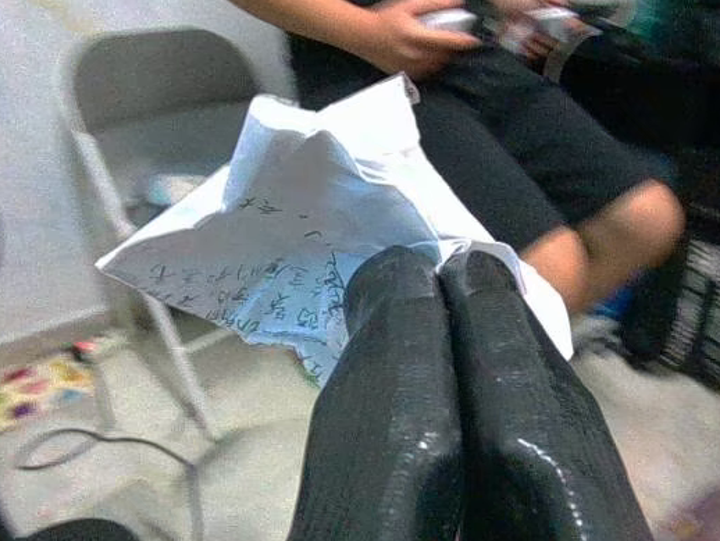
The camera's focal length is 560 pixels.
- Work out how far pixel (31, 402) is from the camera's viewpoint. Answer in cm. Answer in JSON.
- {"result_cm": 119}
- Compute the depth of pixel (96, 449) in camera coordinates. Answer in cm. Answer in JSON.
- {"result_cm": 108}
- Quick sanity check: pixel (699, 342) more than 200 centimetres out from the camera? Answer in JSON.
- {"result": false}
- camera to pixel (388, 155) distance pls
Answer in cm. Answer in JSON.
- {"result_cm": 10}
